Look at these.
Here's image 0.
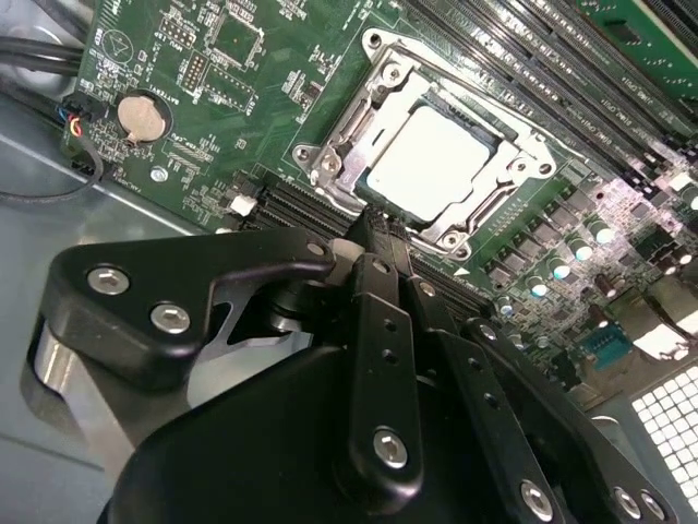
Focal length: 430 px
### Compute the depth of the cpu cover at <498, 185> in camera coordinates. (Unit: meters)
0.196

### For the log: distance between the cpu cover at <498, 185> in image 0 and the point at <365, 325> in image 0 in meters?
0.133

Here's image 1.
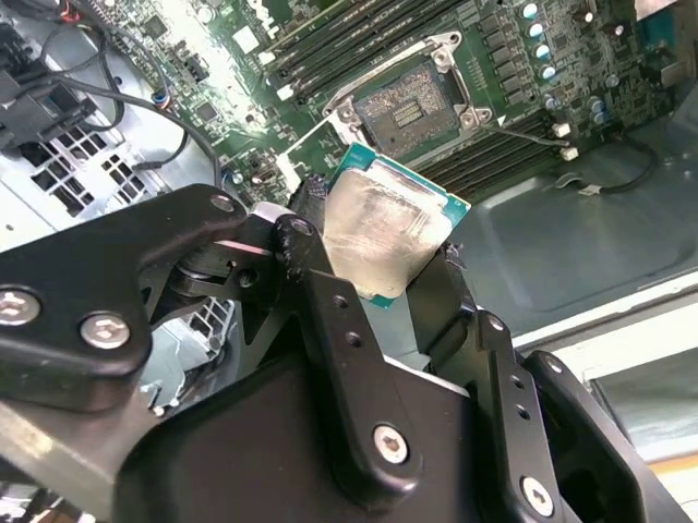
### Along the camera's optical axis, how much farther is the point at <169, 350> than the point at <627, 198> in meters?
0.061

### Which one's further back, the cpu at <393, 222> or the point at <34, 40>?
point at <34, 40>

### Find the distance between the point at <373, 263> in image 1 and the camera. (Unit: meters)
0.150

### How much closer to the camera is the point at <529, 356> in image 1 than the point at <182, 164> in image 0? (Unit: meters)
0.086

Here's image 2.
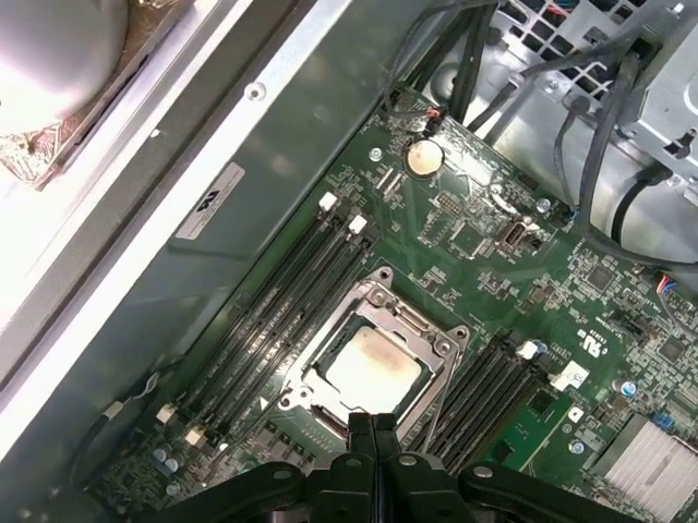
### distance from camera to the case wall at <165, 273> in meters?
0.149

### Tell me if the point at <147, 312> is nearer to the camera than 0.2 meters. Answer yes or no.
Yes

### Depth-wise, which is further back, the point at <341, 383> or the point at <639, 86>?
point at <341, 383>

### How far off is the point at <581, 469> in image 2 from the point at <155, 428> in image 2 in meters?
0.248

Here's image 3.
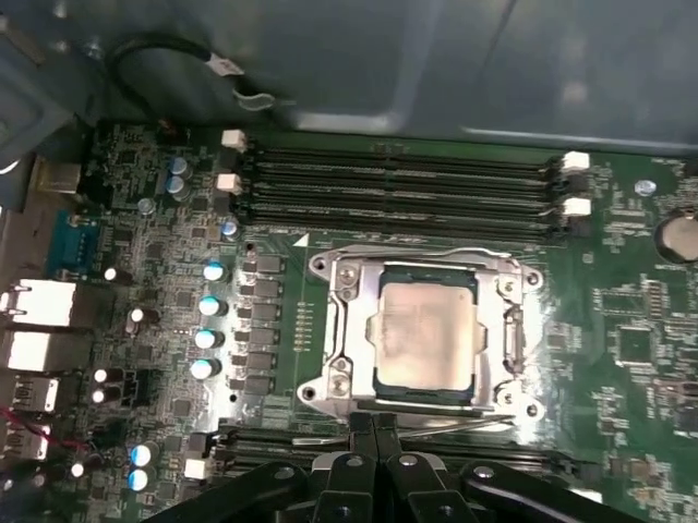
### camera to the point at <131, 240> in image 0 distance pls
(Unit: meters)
0.193

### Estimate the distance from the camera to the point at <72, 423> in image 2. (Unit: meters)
0.174

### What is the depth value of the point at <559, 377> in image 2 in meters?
0.227

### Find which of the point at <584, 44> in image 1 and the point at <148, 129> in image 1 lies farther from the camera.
point at <148, 129> in image 1

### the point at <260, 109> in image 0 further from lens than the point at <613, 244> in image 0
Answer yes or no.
No

